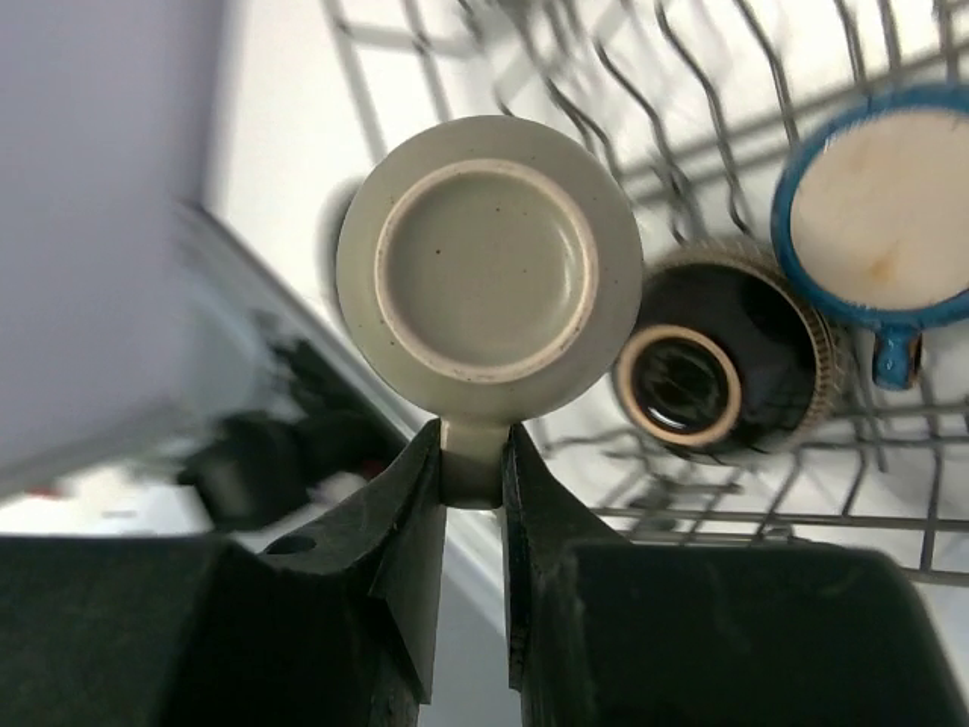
After a pan to centre the rack seen at column 691, row 97 that goes twice as far as needed, on which side of centre does the rack seen at column 691, row 97 end up, right or left?
left
Suppose a robot must pull the rack seen at column 691, row 97, not push it, so it ends up further off-centre in the image. Which side of the rack seen at column 691, row 97 should the gripper hold, right or left?
right
